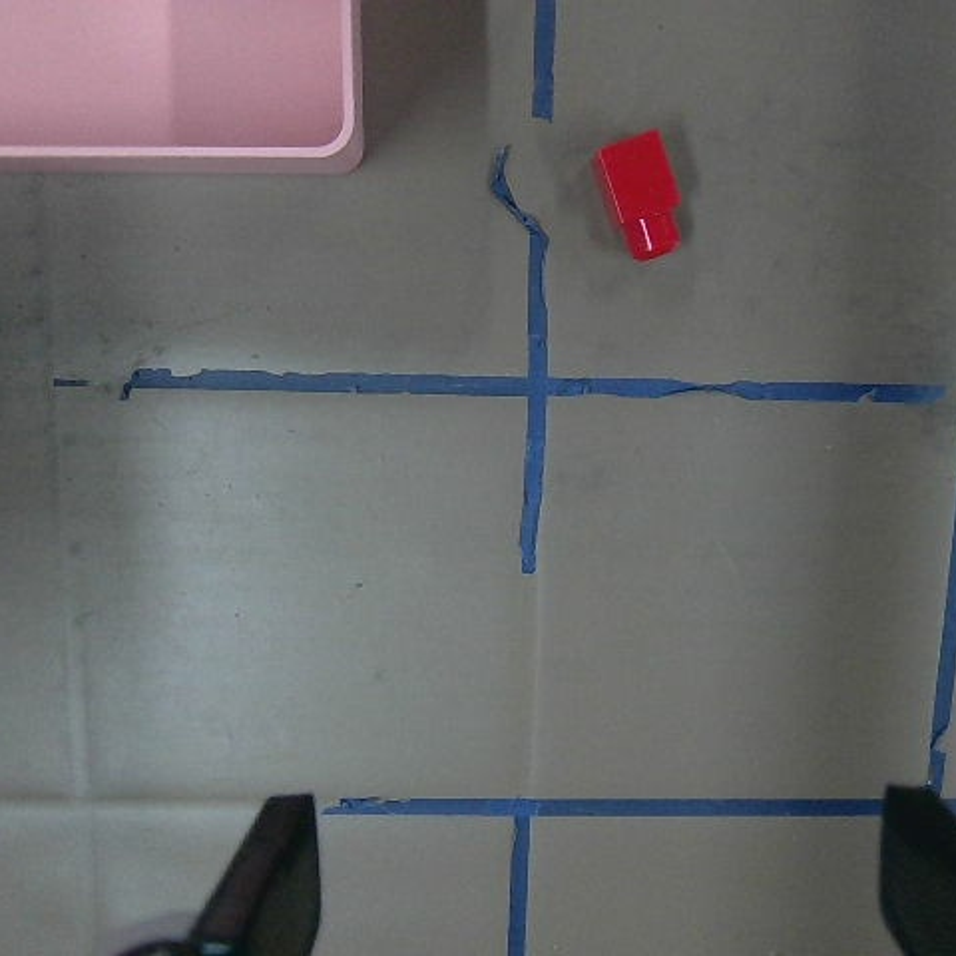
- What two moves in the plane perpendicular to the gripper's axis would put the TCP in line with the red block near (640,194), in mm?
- 42mm right and 162mm up.
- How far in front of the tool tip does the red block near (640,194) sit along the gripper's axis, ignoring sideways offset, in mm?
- Approximately 307mm.
